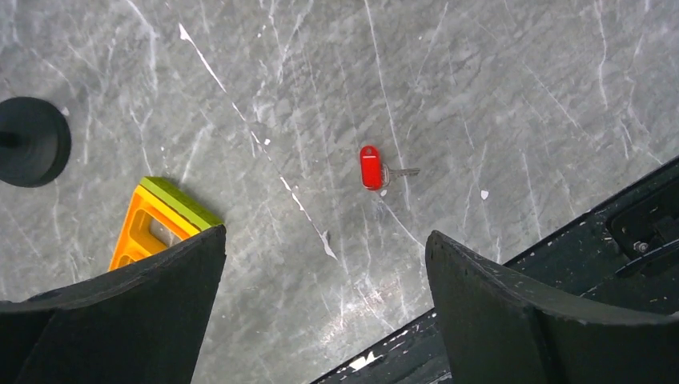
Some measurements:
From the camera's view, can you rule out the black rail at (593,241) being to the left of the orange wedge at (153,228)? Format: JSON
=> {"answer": "yes"}
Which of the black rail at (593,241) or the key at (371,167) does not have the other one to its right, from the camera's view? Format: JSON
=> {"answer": "the black rail"}
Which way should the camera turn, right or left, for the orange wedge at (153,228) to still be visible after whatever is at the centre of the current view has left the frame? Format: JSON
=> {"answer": "left"}
